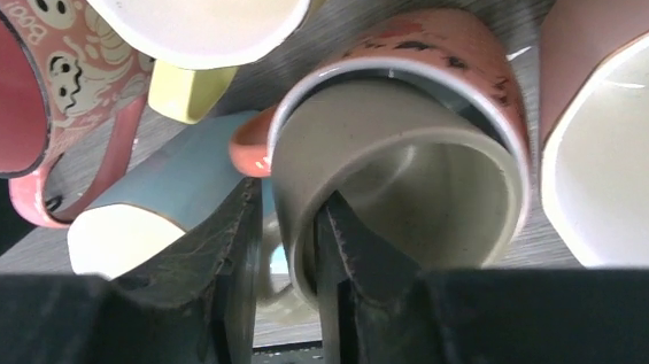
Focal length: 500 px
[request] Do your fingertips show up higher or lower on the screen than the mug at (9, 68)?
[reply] lower
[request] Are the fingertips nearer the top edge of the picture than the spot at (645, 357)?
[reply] yes
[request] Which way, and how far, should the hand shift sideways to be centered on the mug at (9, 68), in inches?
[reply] left: 4.9 inches
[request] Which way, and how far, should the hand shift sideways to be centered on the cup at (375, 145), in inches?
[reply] right: 0.8 inches
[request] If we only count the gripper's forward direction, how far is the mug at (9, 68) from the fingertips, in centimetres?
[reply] around 8.2 centimetres
